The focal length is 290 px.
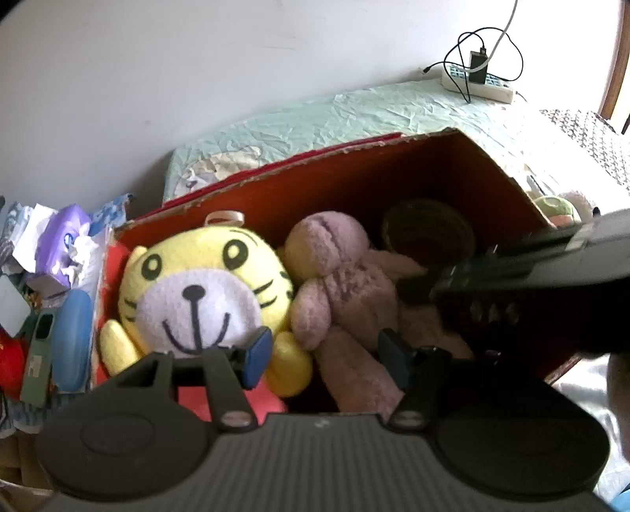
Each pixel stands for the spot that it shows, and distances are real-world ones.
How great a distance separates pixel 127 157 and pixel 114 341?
0.504 m

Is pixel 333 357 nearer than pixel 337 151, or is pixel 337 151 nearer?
pixel 333 357

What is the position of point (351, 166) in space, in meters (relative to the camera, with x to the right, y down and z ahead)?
(0.019, -0.069, 0.204)

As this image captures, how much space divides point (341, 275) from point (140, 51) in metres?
0.506

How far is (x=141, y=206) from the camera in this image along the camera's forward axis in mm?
541

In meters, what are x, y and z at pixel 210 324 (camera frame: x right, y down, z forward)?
(-0.059, 0.032, 0.141)

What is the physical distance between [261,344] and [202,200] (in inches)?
4.58

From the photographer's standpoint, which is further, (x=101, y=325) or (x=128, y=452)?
(x=101, y=325)

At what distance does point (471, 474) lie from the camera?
0.039 meters

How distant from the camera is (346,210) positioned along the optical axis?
9.16 inches

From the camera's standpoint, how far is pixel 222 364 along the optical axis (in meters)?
0.086

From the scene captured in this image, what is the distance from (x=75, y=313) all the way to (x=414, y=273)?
1.340ft

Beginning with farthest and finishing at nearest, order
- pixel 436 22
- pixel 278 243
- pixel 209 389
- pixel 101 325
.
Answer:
pixel 436 22 → pixel 278 243 → pixel 101 325 → pixel 209 389

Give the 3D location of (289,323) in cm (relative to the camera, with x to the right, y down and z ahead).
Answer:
(-2.0, 3.5, 16.5)

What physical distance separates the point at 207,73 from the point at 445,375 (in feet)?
1.804

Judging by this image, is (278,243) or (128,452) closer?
(128,452)

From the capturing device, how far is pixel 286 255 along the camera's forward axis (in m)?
0.195

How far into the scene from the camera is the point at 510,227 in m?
0.178

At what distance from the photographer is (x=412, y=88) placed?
1.666ft

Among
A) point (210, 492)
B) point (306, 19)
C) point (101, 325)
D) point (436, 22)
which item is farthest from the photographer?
point (436, 22)

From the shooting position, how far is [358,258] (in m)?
0.187

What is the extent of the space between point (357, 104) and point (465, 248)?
1.269 ft

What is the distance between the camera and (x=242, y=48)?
0.395m
